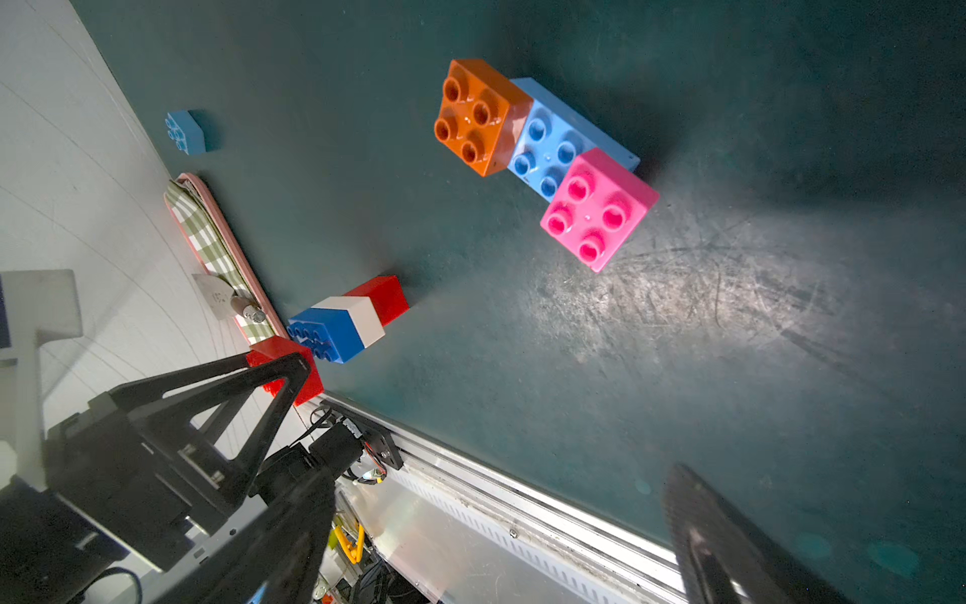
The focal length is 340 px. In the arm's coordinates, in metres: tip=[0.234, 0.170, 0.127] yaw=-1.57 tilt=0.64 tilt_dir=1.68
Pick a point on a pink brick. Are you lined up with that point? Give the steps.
Pink brick: pixel (599, 209)
Going straight down, the gripper lands at: (625, 301)
Offset right in the picture ~ -0.008 m
Offset up in the picture ~ 0.054 m
Picture right, in the arm's axes = (cos(yaw), sin(yaw)) = (cos(-1.57), sin(-1.57)) = (0.001, -1.000)
Picture up, in the arm's axes = (-sin(yaw), cos(yaw)) = (1.000, 0.001)
Move = offset right * picture right + offset up * picture up = -0.008 * (0.001, -1.000) + 0.054 * (1.000, 0.001) = (0.054, 0.008) m
Target = tip + move = (0.234, 0.170) + (0.054, 0.008) = (0.288, 0.178) m
Distance to move = sqrt(0.054**2 + 0.008**2) = 0.055 m
Lined up (within 0.02 m)? 0.055 >= 0.02, so no
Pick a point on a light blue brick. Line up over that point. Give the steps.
Light blue brick: pixel (554, 141)
Going straight down, the gripper lands at: (625, 301)
Offset right in the picture ~ -0.038 m
Offset up in the picture ~ 0.072 m
Picture right, in the arm's axes = (cos(yaw), sin(yaw)) = (cos(-1.57), sin(-1.57)) = (0.001, -1.000)
Picture up, in the arm's axes = (-sin(yaw), cos(yaw)) = (1.000, 0.001)
Move = offset right * picture right + offset up * picture up = -0.038 * (0.001, -1.000) + 0.072 * (1.000, 0.001) = (0.072, 0.038) m
Target = tip + move = (0.234, 0.170) + (0.072, 0.038) = (0.306, 0.208) m
Distance to move = sqrt(0.072**2 + 0.038**2) = 0.081 m
Already lined up (within 0.02 m)? 0.081 >= 0.02, so no
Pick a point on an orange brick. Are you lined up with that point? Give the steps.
Orange brick: pixel (474, 115)
Going straight down, the gripper lands at: (625, 301)
Offset right in the picture ~ -0.063 m
Offset up in the picture ~ 0.082 m
Picture right, in the arm's axes = (cos(yaw), sin(yaw)) = (cos(-1.57), sin(-1.57)) = (0.001, -1.000)
Picture up, in the arm's axes = (-sin(yaw), cos(yaw)) = (1.000, 0.001)
Move = offset right * picture right + offset up * picture up = -0.063 * (0.001, -1.000) + 0.082 * (1.000, 0.001) = (0.082, 0.063) m
Target = tip + move = (0.234, 0.170) + (0.082, 0.063) = (0.316, 0.233) m
Distance to move = sqrt(0.082**2 + 0.063**2) = 0.103 m
Lined up (within 0.02 m)? 0.103 >= 0.02, so no
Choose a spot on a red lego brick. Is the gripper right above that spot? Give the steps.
Red lego brick: pixel (308, 384)
Going straight down, the gripper lands at: (625, 301)
Offset right in the picture ~ -0.174 m
Offset up in the picture ~ -0.079 m
Picture right, in the arm's axes = (cos(yaw), sin(yaw)) = (cos(-1.57), sin(-1.57)) = (0.001, -1.000)
Picture up, in the arm's axes = (-sin(yaw), cos(yaw)) = (1.000, 0.001)
Move = offset right * picture right + offset up * picture up = -0.174 * (0.001, -1.000) + (-0.079) * (1.000, 0.001) = (-0.079, 0.174) m
Target = tip + move = (0.234, 0.170) + (-0.079, 0.174) = (0.155, 0.344) m
Distance to move = sqrt((-0.079)**2 + 0.174**2) = 0.191 m
Lined up (within 0.02 m)? 0.191 >= 0.02, so no
